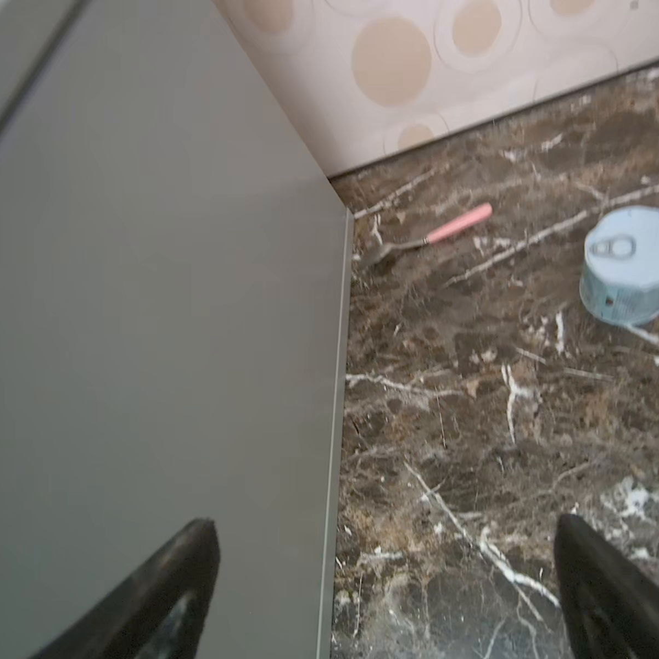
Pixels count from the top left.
> From the wrist camera, does the light blue can near 636,248 show up left or right of the gripper?
A. right
B. left
A
> How far is it, along the gripper's heading, from the fingertips to the light blue can near 636,248?
A. 12.2 centimetres
B. 23.6 centimetres
B
> How much up or down, in end-effector terms, separates the jaws' aim from the light blue can near 636,248?
0.4 centimetres up
